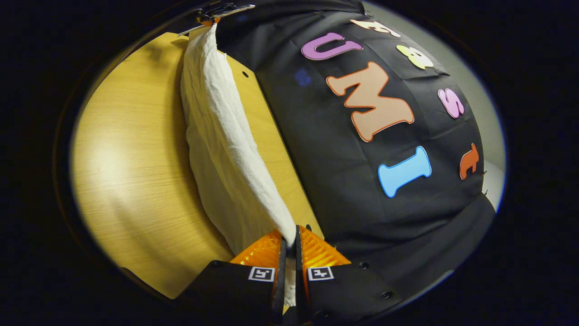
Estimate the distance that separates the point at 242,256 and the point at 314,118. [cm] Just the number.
66.5
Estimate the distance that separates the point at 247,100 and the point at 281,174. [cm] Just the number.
39.2
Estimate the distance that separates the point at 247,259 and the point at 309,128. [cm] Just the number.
64.4
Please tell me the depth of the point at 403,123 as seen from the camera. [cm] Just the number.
45.6
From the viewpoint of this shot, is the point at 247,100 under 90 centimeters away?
Yes
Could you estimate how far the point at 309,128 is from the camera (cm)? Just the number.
64.8
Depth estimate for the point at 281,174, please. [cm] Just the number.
55.3
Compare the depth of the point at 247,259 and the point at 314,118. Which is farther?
point at 314,118
